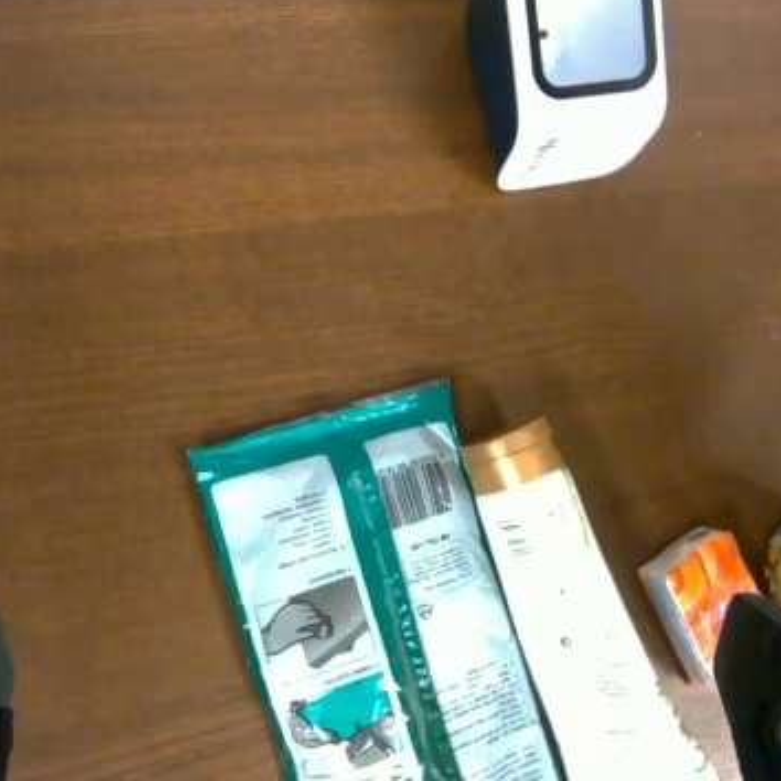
Question: How far to go forward till I'm level with the long packet at [338, 504]?
Answer: About 0.230 meters.

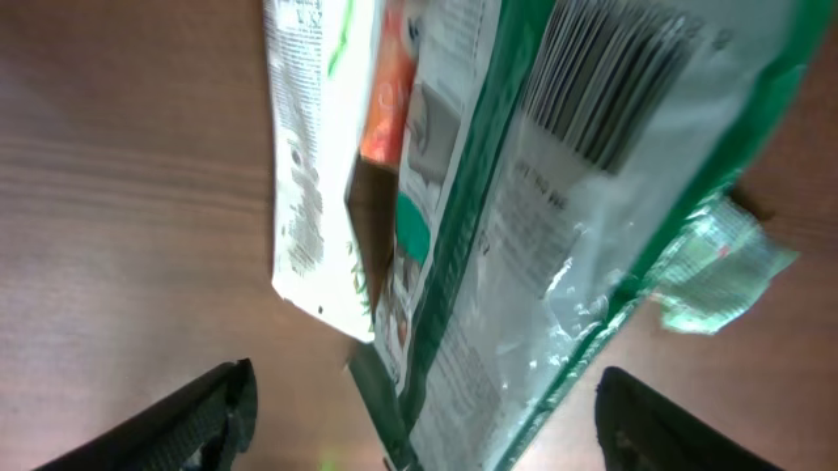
Question: How far to go forward till I'm level with the pale green packet at [612, 115]?
Answer: About 0.020 meters.

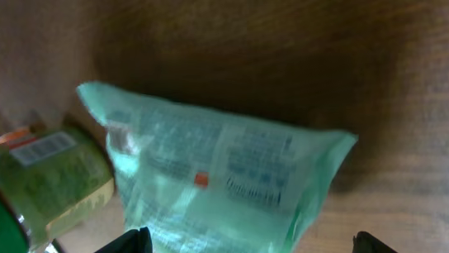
Question: How far to go forward till I'm level with the pale green packet?
Answer: About 0.010 meters.

